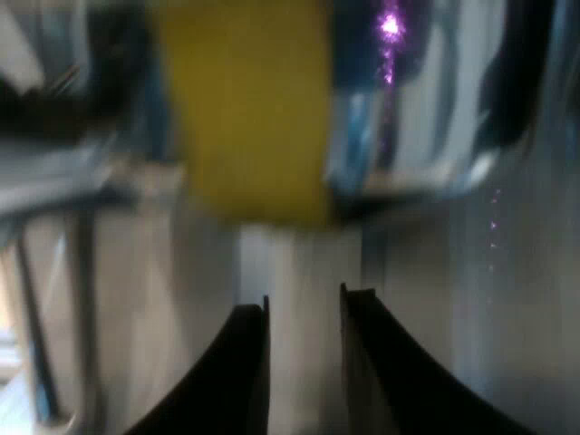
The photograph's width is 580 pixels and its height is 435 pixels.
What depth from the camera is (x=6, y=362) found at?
305mm
